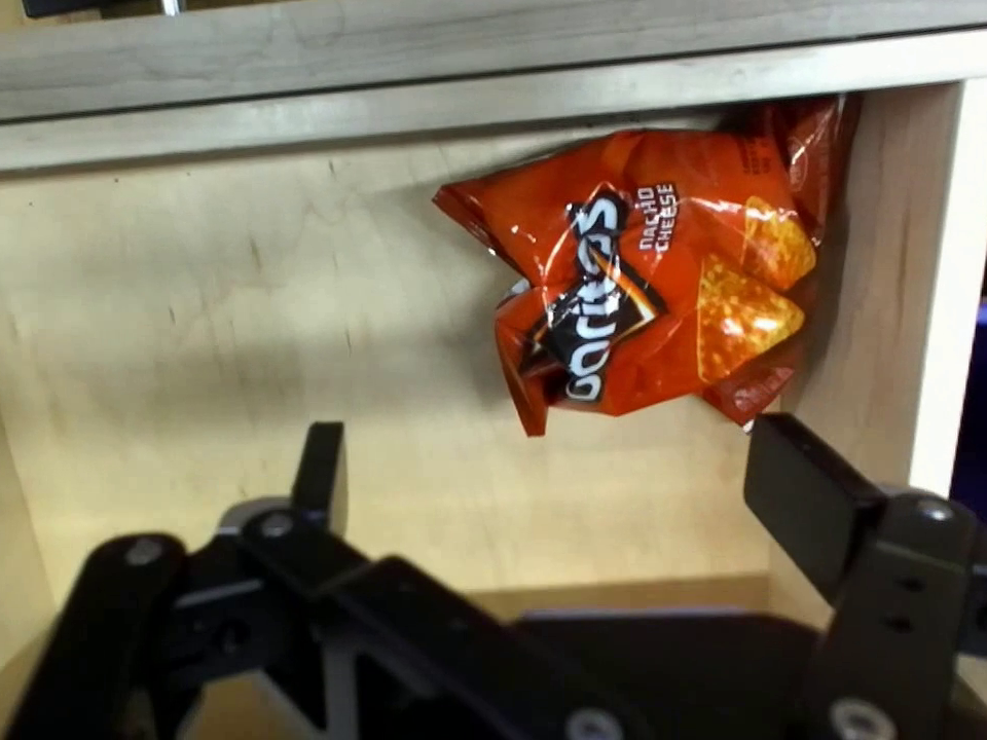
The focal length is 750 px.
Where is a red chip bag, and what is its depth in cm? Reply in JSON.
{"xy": [653, 282], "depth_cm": 25.4}
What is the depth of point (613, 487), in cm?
33.7
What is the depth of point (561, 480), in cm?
33.6
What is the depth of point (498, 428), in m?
0.329
